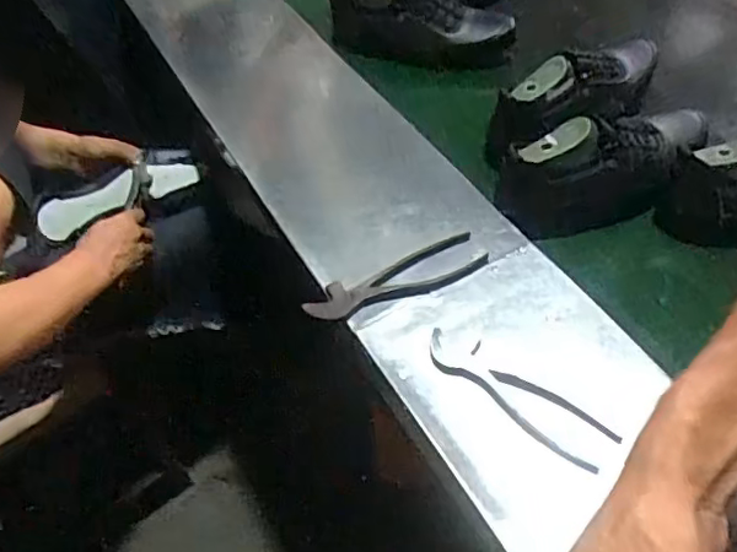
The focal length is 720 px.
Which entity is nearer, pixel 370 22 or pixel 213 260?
pixel 370 22

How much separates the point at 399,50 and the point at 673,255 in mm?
504

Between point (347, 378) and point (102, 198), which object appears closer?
point (102, 198)

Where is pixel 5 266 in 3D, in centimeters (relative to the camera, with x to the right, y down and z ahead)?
(-47.2, -1.2, 93.3)

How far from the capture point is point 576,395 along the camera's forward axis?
65.8 cm

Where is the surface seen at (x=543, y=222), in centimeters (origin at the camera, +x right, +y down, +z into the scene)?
(20.1, -6.1, 82.5)

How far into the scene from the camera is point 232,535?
51.85 inches

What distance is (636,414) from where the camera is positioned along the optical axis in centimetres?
63.5

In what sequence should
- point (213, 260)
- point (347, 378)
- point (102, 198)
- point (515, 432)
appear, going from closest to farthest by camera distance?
1. point (515, 432)
2. point (102, 198)
3. point (213, 260)
4. point (347, 378)

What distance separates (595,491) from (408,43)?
0.70 m

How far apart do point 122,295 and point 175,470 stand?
415mm

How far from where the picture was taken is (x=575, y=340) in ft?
2.27

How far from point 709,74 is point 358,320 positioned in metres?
0.79

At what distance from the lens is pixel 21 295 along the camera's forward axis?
0.79m

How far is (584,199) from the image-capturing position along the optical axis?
808 millimetres

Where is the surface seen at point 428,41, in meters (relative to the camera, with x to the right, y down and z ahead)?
(0.086, -0.339, 1.039)

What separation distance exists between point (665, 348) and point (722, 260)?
0.623 ft

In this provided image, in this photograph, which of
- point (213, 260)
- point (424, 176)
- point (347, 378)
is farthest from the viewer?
point (347, 378)

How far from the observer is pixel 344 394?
132.9 cm

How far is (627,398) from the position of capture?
2.109ft

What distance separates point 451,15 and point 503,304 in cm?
51.9

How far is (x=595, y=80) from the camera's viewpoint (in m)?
0.89

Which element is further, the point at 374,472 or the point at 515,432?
the point at 374,472
